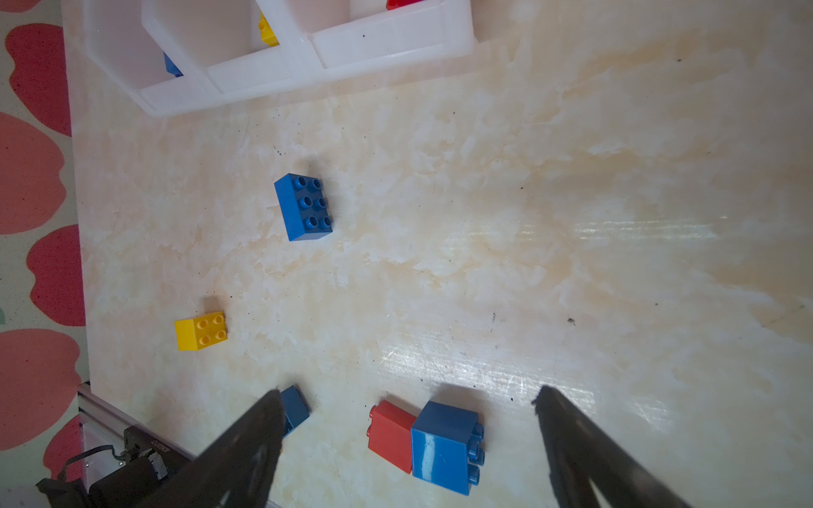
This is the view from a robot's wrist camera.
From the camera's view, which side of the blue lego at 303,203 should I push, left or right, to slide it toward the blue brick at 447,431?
Left
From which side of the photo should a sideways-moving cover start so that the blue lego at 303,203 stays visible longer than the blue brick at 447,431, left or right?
Right
